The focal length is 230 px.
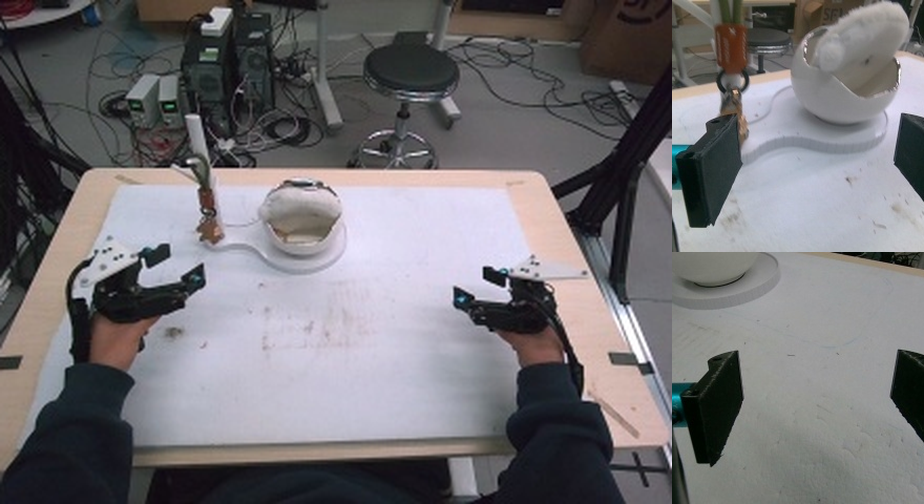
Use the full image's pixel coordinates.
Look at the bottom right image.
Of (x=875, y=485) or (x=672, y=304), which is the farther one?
(x=672, y=304)

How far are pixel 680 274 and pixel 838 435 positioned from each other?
0.883ft

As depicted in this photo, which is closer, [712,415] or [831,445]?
[712,415]

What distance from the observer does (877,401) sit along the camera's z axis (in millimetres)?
180

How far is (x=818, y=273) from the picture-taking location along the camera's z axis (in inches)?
13.38

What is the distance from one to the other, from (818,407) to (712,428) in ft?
0.36

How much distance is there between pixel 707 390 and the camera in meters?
0.08

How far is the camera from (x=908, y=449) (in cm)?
15.3

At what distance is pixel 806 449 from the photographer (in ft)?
0.52

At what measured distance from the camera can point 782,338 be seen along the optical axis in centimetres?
24.0

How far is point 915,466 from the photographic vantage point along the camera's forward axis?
0.474 feet

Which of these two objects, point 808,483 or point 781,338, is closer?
point 808,483

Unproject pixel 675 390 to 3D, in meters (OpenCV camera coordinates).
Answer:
(-0.046, 0.005, 0.086)

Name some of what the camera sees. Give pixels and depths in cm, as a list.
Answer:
- bowl (710, 264): 26.2 cm

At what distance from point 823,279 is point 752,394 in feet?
0.71

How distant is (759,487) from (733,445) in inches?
1.42

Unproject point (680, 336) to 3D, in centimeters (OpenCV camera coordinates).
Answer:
(-13.1, -4.6, 25.3)

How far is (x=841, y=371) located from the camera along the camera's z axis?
0.20m
